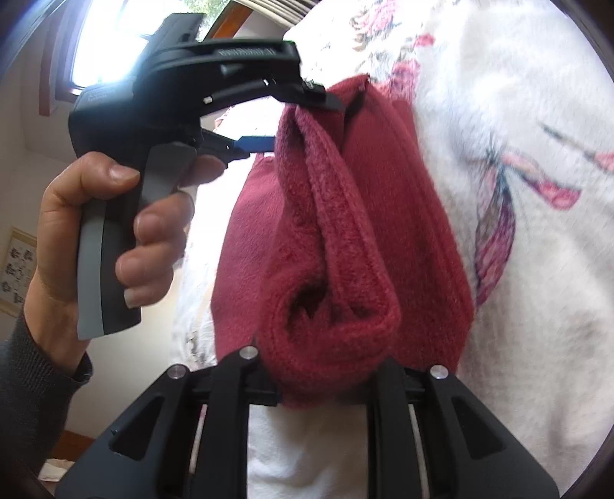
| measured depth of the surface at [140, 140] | 0.087 meters |
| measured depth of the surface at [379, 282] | 0.084 meters |
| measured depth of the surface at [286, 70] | 0.097 meters |
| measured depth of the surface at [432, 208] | 0.114 meters |
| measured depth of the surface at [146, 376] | 1.646 meters |
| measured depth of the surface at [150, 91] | 0.070 meters |
